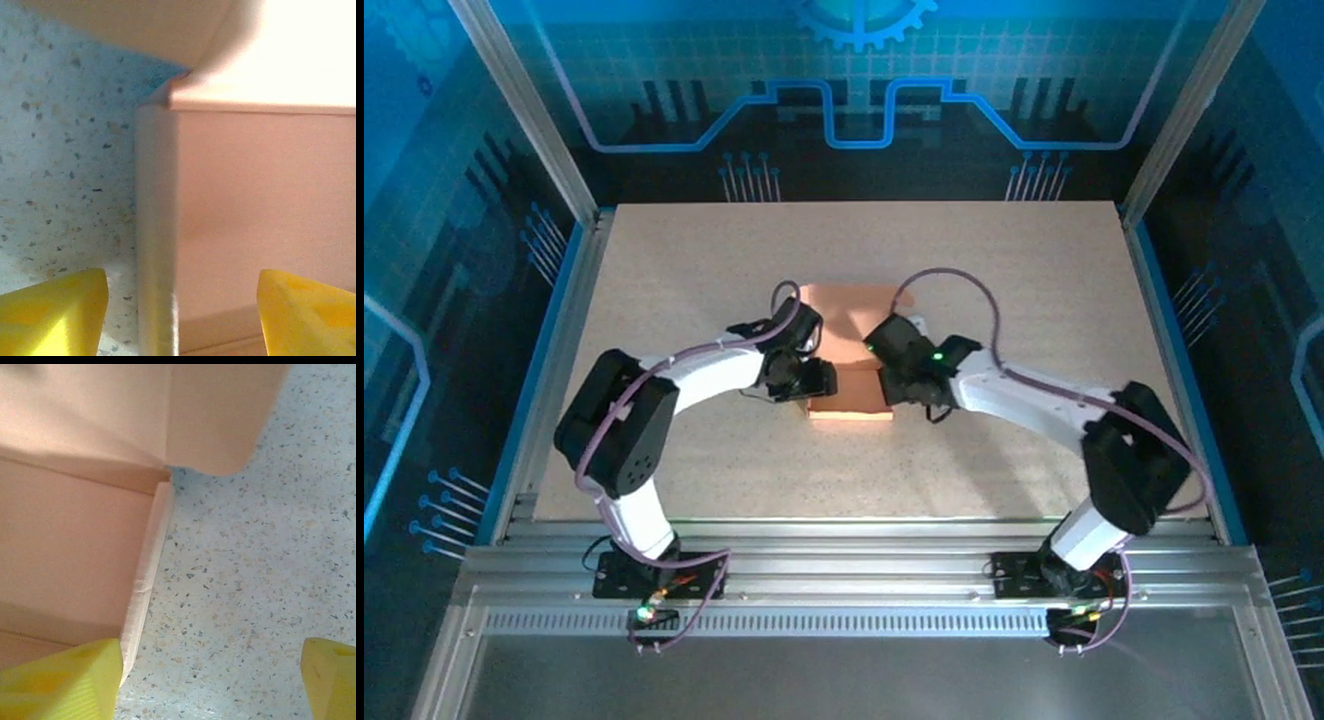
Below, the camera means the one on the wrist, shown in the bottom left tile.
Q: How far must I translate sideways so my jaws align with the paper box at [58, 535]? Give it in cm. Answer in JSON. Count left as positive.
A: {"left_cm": 9.1}
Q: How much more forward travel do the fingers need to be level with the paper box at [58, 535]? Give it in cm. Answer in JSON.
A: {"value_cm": 9.0}
